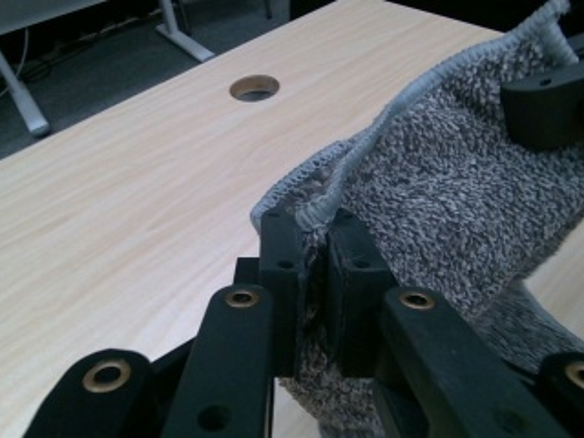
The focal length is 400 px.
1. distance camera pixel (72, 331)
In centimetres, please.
It's about 22.5 centimetres away.
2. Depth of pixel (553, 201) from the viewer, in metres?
0.126 metres or so.
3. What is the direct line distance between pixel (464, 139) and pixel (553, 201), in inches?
Looks like 1.6 inches.
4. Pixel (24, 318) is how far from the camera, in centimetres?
Pixel (24, 318) sits about 23.2 centimetres away.
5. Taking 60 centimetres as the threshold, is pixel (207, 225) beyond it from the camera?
nope
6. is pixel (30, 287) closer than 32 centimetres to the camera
yep
